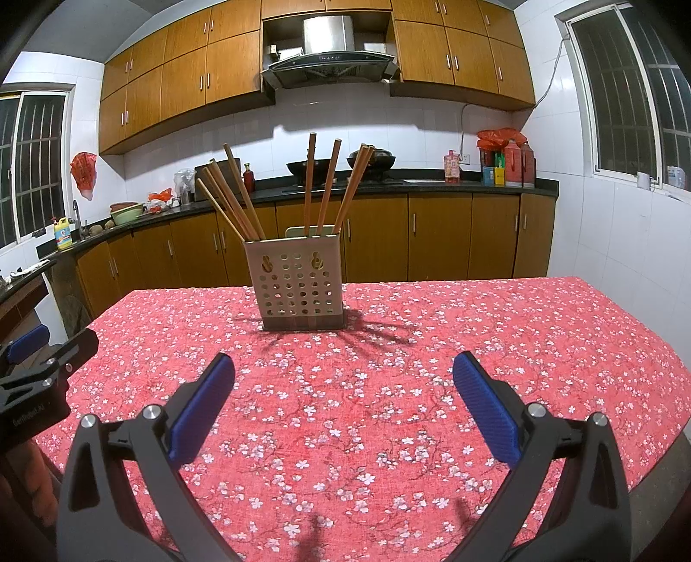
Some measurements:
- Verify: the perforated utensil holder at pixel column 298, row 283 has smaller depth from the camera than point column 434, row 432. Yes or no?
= No
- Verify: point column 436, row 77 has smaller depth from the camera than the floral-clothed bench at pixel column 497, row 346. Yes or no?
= No
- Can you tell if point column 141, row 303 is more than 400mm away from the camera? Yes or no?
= Yes
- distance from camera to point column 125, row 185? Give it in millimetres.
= 1801
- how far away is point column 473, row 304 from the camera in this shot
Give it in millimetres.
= 431
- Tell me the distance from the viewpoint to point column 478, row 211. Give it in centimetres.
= 145.0
